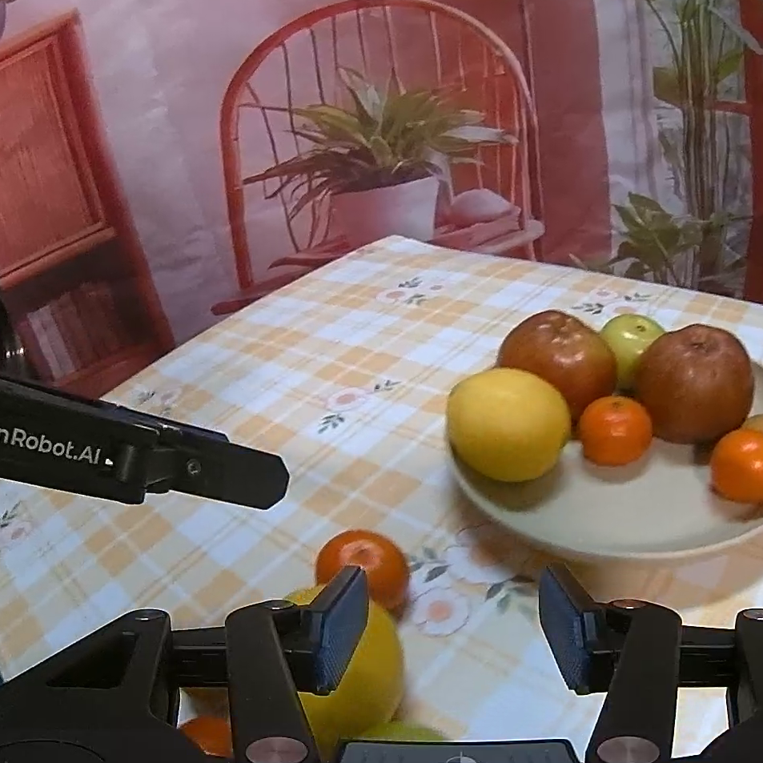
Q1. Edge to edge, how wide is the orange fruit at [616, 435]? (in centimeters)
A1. That'd be about 3.7 cm.

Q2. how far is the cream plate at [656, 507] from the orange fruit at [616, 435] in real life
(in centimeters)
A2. Roughly 4.1 cm in a straight line.

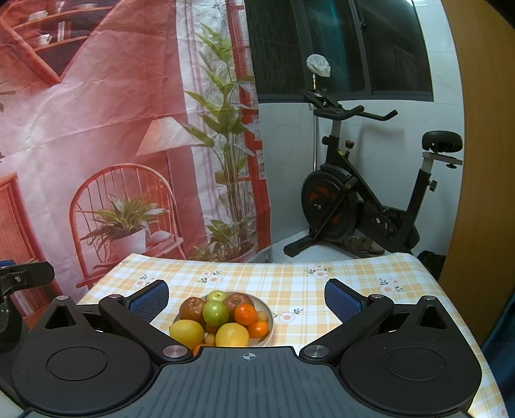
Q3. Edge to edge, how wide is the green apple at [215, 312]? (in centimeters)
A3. That'd be about 4.6 cm.

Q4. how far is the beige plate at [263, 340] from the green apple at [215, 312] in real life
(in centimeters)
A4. Roughly 10.0 cm in a straight line.

